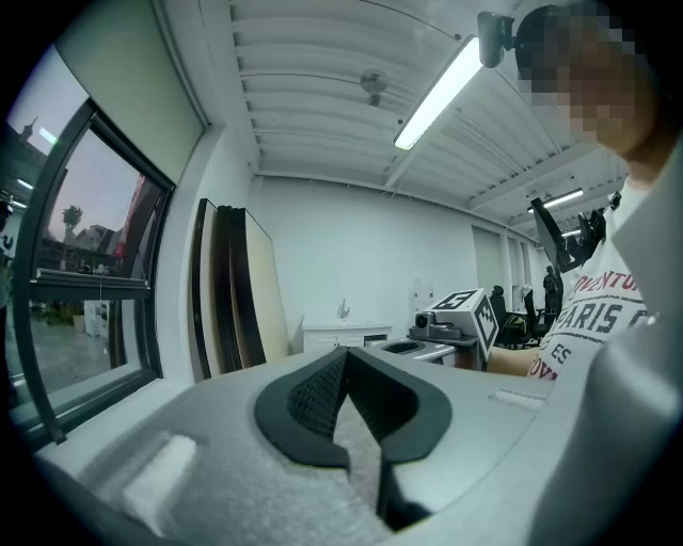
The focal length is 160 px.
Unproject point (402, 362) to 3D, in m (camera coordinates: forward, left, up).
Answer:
(0.084, -0.035, -0.054)

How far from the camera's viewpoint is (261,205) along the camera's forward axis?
1998 mm

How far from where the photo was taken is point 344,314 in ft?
6.65

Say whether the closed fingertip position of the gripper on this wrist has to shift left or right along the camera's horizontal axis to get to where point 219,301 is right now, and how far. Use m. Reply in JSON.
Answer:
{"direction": "left", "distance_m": 0.912}

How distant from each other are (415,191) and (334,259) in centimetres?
177.3

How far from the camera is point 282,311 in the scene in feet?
6.04

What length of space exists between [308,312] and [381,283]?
105.2cm

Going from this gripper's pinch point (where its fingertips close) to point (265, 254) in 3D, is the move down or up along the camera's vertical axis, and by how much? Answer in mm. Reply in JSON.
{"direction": "up", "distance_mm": 213}

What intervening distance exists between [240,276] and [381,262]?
1.75 meters

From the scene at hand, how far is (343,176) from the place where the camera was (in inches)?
83.54

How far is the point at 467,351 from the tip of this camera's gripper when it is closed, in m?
0.14

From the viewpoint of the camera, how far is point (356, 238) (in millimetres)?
2203

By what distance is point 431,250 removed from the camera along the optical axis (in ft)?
8.03

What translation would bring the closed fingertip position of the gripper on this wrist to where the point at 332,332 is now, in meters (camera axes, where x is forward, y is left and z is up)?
(1.432, 0.117, -0.571)

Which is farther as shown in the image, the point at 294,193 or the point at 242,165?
the point at 294,193

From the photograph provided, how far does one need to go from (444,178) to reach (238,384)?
10.063ft

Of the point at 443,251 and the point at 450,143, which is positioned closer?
the point at 450,143

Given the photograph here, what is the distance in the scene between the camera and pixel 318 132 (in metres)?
1.50

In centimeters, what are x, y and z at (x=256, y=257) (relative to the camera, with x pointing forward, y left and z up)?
(127.1, 73.7, 10.5)

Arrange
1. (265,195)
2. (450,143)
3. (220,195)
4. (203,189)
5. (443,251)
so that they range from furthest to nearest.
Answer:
1. (443,251)
2. (265,195)
3. (450,143)
4. (220,195)
5. (203,189)

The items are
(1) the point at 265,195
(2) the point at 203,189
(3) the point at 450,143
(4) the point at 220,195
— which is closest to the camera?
(2) the point at 203,189

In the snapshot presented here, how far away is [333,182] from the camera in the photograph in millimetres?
2246

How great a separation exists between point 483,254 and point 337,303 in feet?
10.74

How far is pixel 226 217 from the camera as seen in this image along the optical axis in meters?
1.07

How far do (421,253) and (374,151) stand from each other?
5.335 feet

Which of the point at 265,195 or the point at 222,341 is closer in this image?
the point at 222,341

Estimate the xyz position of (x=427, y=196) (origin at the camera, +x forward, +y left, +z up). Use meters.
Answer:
(2.419, -1.429, 1.246)
